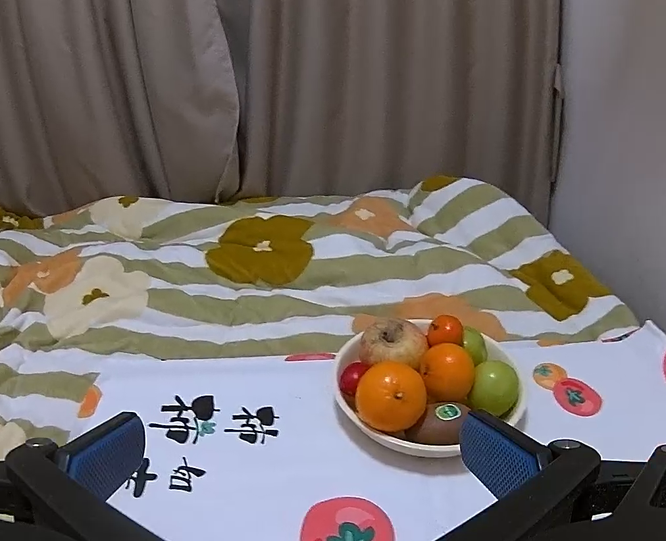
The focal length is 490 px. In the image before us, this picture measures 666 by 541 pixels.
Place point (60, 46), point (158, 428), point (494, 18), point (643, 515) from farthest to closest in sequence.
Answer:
point (494, 18)
point (60, 46)
point (158, 428)
point (643, 515)

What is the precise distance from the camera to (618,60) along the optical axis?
110.4cm

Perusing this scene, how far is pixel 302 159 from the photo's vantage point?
1502 millimetres

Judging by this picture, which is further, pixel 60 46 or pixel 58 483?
pixel 60 46

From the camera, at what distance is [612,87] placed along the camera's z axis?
1159 millimetres

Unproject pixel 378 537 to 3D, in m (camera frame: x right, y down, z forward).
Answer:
(0.039, 0.212, 0.351)

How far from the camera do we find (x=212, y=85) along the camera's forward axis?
47.99 inches

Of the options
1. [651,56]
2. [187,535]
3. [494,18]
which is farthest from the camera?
[494,18]

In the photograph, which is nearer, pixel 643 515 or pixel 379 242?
pixel 643 515

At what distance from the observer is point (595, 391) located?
49.6 centimetres

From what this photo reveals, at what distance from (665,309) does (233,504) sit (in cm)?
113.6

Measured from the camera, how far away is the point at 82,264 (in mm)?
1091

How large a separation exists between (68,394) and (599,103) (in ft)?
4.969

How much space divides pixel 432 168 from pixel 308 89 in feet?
1.561

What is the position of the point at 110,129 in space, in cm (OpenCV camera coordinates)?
(-67.0, -44.0, 135.2)

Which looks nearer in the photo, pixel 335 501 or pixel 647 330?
pixel 335 501

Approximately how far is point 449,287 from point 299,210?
0.566 m

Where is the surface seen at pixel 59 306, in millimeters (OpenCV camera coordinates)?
(-611, 73, 979)

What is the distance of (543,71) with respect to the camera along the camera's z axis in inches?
54.24

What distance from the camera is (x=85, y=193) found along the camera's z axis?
4.837 ft

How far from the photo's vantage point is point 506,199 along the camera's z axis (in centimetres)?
126.3

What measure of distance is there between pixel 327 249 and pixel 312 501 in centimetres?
74.8

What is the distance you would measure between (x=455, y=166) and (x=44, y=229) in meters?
1.370
